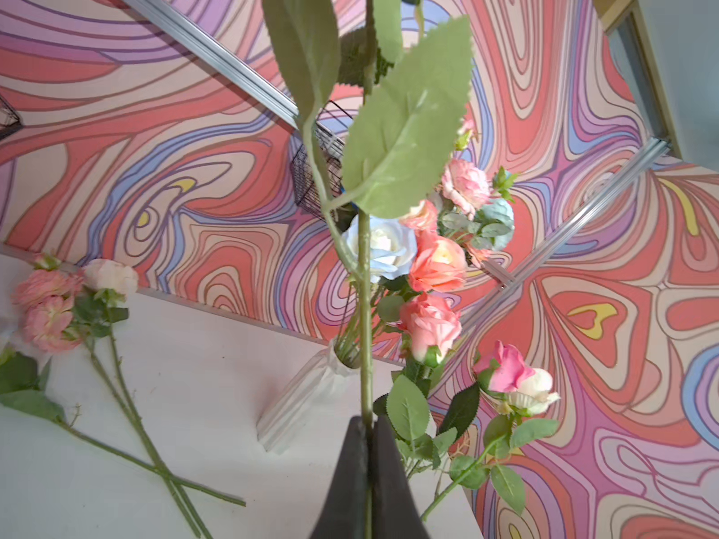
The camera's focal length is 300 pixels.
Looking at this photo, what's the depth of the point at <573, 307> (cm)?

The depth is 81.4 centimeters.

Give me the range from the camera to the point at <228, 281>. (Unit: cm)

I'd say 71.5 centimeters.

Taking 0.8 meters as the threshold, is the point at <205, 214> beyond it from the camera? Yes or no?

no

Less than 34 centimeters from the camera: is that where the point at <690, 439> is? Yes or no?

no

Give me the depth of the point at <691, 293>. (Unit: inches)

Maybe 25.4 inches.

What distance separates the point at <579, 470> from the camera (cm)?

Depth: 69.6 centimeters.

